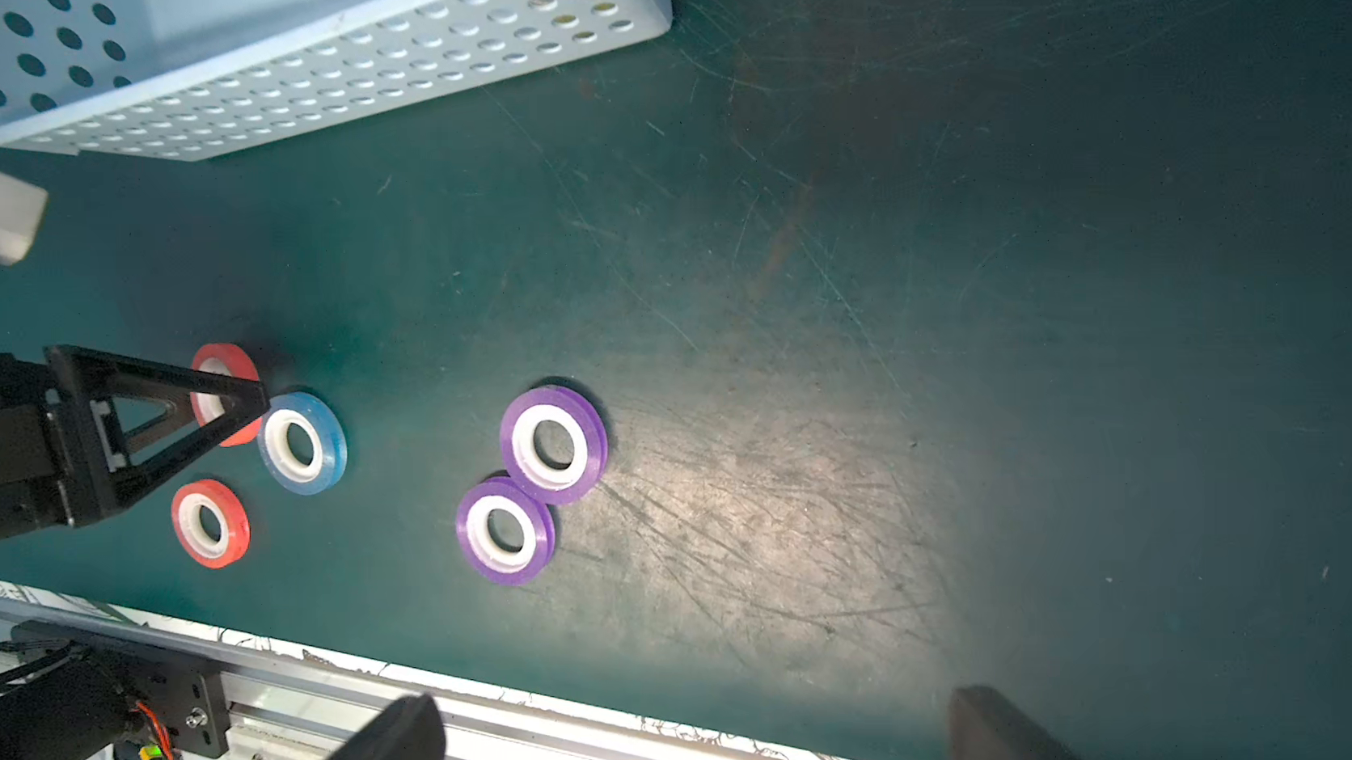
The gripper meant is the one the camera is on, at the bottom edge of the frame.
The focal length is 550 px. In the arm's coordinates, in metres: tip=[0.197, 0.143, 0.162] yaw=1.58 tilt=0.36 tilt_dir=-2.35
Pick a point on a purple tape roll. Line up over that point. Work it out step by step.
Purple tape roll: at (552, 485)
Where the gripper would land: (776, 480)
Offset right in the picture ≈ -0.108 m
Offset up in the picture ≈ -0.009 m
Picture right, in the arm's axes = (cos(yaw), sin(yaw)) = (cos(1.58), sin(1.58)) = (-0.009, 1.000)
Picture up, in the arm's axes = (-sin(yaw), cos(yaw)) = (-1.000, -0.009)
Move = offset right · picture right + offset up · picture up = -0.108 · (-0.009, 1.000) + (-0.009) · (-1.000, -0.009) = (0.010, -0.108) m
Goal = tip + move = (0.197, 0.143) + (0.010, -0.108) = (0.207, 0.035) m
Distance to move = √(0.010² + (-0.108)²) = 0.108 m
Lined up already (within 0.02 m)? 0.108 ≥ 0.02, so no
